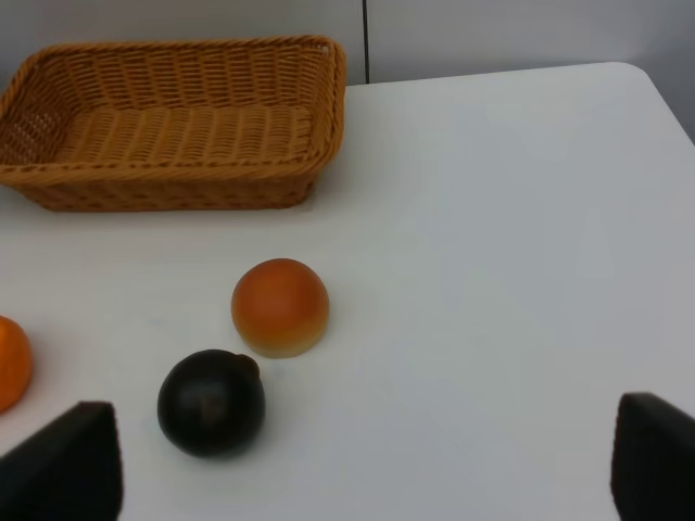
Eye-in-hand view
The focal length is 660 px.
Advance the TCP 100 millimeters along its approach direction: would it remain short of the dark fruit? Yes or no?

yes

How far do I shift left or right to line up with the orange?

left by 204 millimeters

Quick one: lateral offset from the jaws to the dark fruit?

left by 73 millimeters

Would the hand remain short of the orange following a 500 millimeters forward move along its axis? Yes or no?

no

